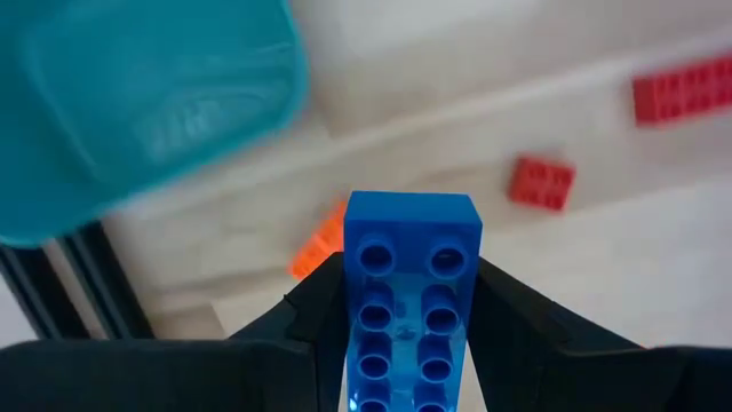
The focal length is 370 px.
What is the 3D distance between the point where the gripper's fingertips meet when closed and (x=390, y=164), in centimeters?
15.6

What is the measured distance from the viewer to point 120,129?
0.252 metres

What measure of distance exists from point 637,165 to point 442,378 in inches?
9.45

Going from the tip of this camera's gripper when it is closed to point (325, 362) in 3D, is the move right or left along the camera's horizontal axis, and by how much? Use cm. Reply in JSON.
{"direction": "left", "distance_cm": 1.9}

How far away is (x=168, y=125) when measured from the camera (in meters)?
0.252

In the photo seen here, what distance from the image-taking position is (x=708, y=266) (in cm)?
26.7

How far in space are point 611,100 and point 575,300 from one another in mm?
145

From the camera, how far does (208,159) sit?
0.236m

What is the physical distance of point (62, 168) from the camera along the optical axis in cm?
24.5

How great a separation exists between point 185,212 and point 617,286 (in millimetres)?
325

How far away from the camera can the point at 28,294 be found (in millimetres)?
280

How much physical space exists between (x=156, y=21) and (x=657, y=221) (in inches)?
14.33

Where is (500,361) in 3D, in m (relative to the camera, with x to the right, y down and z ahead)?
(0.027, 0.031, 0.076)

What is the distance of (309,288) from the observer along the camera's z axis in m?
0.082

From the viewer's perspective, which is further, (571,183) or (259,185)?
(259,185)

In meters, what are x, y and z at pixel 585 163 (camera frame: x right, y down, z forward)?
(0.147, -0.032, 0.251)

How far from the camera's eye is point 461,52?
23.6 centimetres

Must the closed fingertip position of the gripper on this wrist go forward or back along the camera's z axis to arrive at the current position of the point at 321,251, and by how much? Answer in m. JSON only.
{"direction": "forward", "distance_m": 0.144}

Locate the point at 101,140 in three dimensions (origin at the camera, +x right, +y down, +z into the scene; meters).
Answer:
(-0.186, -0.049, 0.254)

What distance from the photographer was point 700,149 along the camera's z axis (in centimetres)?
24.6

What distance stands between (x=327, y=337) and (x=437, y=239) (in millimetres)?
32

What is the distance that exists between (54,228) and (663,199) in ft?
1.279

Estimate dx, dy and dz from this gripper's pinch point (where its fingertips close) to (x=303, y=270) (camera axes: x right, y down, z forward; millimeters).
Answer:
(-56, 23, 149)

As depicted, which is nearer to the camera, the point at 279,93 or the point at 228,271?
the point at 279,93

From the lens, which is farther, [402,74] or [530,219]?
[530,219]
